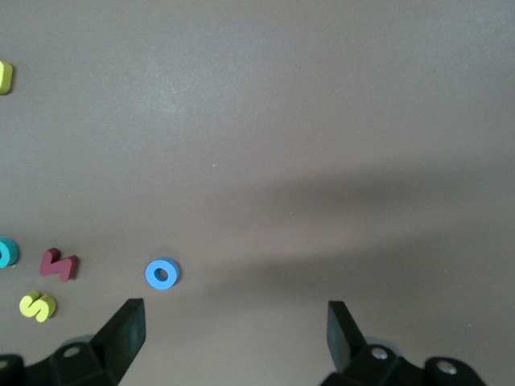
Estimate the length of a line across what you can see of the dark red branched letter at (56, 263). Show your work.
Actual span ≈ 2.7 cm
Edge pixels: (42, 259), (76, 270)
Span in the image = sqrt((76 - 42)^2 + (270 - 259)^2) = 36 px
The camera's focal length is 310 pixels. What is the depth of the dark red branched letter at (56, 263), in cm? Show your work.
Depth = focal length * actual span / span in the image = 310 * 2.7 / 36 = 23.2 cm
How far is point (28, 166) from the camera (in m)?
0.241
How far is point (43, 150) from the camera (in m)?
0.238
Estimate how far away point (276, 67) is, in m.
0.220
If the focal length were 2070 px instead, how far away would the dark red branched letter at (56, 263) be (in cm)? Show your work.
Depth = focal length * actual span / span in the image = 2070 * 2.7 / 36 = 155.2 cm
